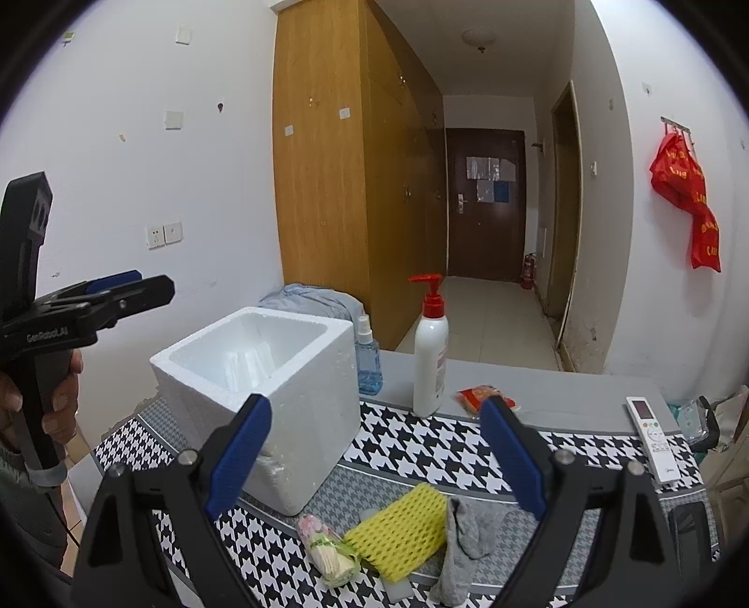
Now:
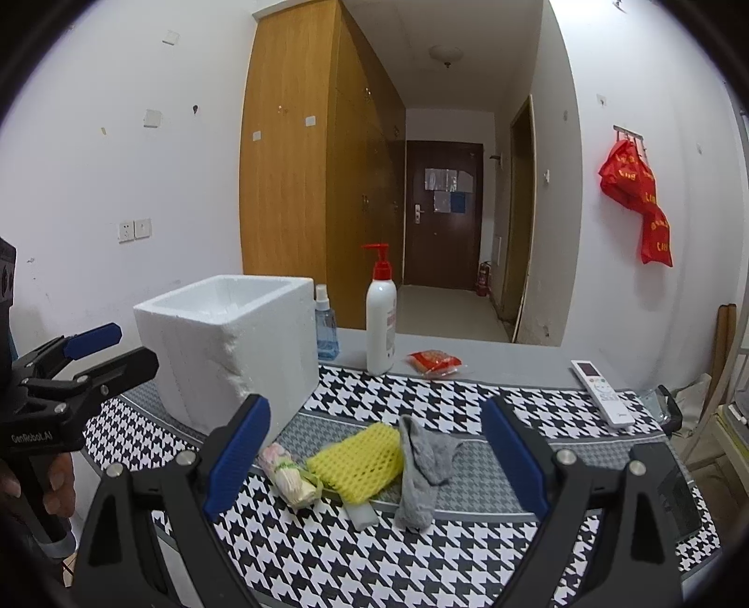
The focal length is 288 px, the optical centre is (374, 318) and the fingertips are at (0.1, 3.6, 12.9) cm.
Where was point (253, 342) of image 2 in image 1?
[284, 420]
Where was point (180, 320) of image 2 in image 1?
[199, 393]
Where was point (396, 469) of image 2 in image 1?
[438, 543]
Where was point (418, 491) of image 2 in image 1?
[458, 568]
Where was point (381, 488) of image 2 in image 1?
[421, 564]
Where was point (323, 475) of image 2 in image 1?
[362, 552]
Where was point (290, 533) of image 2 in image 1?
[325, 601]
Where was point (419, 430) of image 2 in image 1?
[466, 508]
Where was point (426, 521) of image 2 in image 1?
[461, 599]
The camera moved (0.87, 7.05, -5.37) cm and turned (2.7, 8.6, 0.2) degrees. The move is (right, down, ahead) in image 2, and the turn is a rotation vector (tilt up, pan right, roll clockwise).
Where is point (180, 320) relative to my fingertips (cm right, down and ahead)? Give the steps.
Same point in image 1: (199, 393)
Lens distortion: too large to triangulate
Depth by eye ≈ 22.6 cm
Right of the camera ≈ -18.2 cm
Down from the camera ≈ 0.2 cm
From the fingertips = (right, down, depth) - fingertips = (-18.2, 0.2, 22.6) - (0.1, 3.6, 12.9) = (-18.3, -3.4, 9.7) cm
Between the fingers? no
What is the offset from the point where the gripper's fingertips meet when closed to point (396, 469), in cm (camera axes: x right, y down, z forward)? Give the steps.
Same point in image 1: (438, 543)
Lens distortion: too large to triangulate
Depth by eye ≈ 24.8 cm
Right of the camera ≈ 2.1 cm
Down from the camera ≈ 14.5 cm
From the fingertips = (right, down, depth) - fingertips = (2.1, 14.5, 24.8) - (0.1, 3.6, 12.9) = (2.0, 10.9, 11.9) cm
Between the fingers? no
